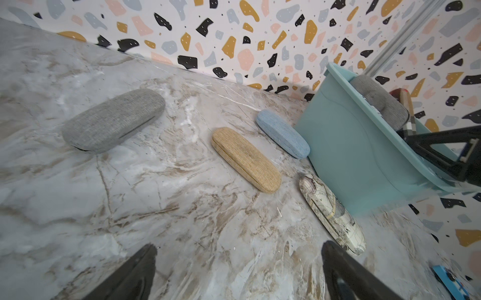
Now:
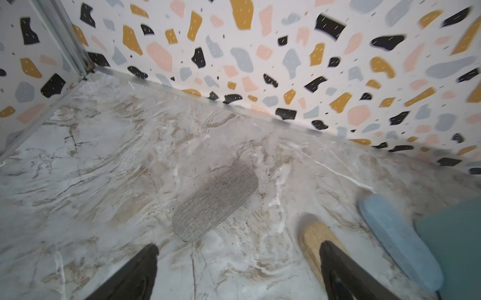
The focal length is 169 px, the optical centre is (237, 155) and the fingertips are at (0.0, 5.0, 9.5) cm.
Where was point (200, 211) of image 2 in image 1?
[99, 119]
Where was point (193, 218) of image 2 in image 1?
[90, 125]
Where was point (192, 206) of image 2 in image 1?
[87, 115]
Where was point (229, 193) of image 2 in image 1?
[133, 106]
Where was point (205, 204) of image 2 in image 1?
[104, 114]
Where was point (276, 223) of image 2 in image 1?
[189, 136]
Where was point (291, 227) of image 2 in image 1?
[204, 138]
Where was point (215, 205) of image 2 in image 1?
[117, 114]
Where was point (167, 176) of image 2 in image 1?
[49, 104]
